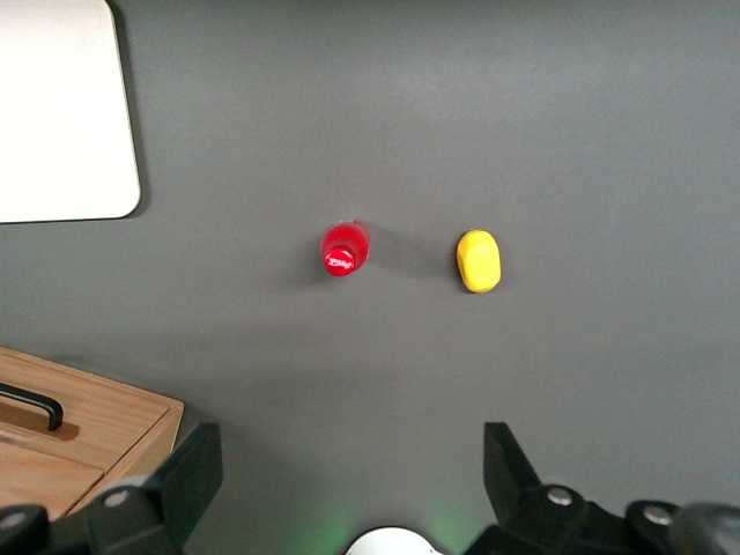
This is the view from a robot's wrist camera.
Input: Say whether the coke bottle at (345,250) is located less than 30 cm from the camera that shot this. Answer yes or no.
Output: no
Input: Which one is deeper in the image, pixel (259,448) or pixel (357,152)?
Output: pixel (259,448)
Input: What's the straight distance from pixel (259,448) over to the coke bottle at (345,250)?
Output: 37.7 cm
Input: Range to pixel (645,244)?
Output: 59.7 cm
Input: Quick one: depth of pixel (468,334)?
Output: 61.8 cm
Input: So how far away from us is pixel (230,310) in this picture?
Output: 60.3 cm
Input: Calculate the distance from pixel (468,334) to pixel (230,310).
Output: 32.8 cm
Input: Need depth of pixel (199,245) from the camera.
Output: 58.3 cm
